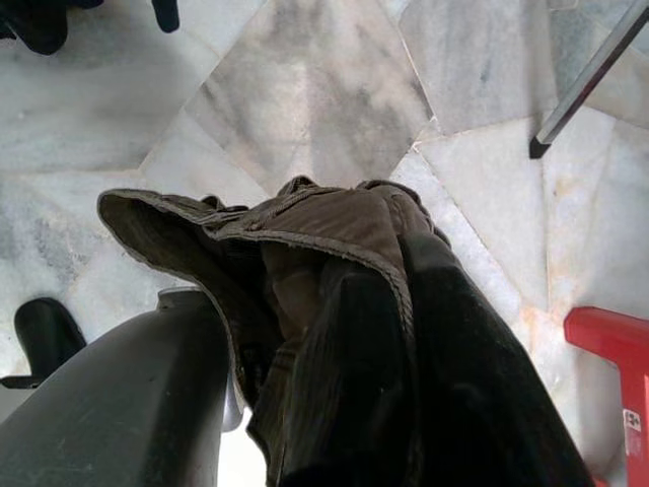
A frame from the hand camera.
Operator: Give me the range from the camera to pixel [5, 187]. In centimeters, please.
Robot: 54.0 centimeters
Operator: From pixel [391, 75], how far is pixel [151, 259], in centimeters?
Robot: 60.7 centimeters
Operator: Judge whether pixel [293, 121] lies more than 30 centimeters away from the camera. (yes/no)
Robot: yes
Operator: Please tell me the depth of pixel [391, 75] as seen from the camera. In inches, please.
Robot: 26.2 inches
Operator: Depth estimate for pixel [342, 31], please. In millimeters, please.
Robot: 642 millimeters
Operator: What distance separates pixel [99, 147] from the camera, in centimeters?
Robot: 56.7 centimeters
